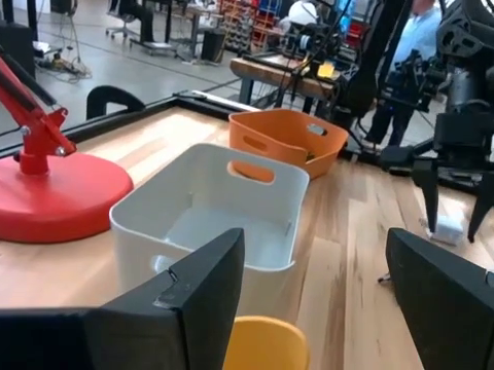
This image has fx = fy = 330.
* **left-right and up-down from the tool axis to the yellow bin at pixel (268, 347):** Left 0.024 m and down 0.094 m.
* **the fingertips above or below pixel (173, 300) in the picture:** Above.
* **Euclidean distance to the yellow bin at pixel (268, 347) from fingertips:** 0.109 m.
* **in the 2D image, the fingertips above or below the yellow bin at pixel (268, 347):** Above.
